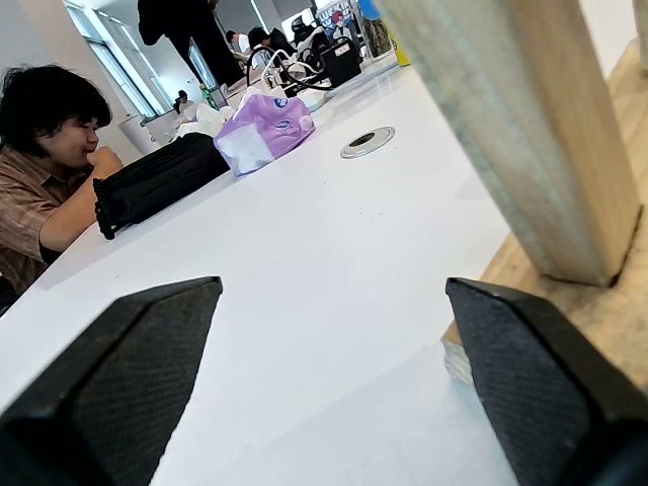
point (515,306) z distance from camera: 6.5 cm
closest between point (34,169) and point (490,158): Point (490,158)
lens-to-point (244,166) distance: 45.7 cm
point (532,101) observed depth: 6.5 cm
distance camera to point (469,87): 6.8 cm
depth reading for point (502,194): 8.5 cm
